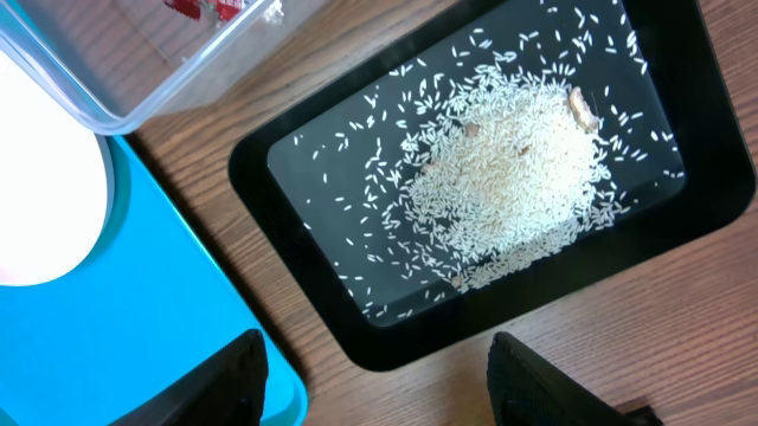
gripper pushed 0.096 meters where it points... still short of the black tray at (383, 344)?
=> yes
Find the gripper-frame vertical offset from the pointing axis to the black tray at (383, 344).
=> down 0.144 meters
